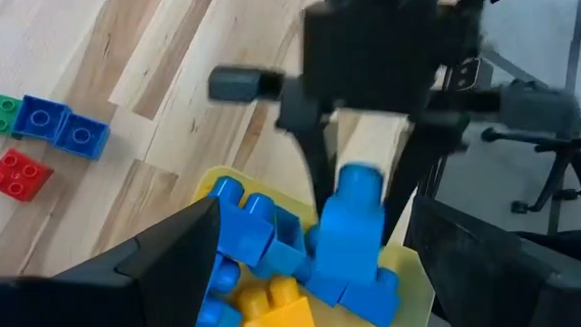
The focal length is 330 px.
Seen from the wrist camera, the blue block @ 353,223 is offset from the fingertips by 2.5 cm to the right.
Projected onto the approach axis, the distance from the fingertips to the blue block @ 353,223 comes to 6.1 cm.
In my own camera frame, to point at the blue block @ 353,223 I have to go down.
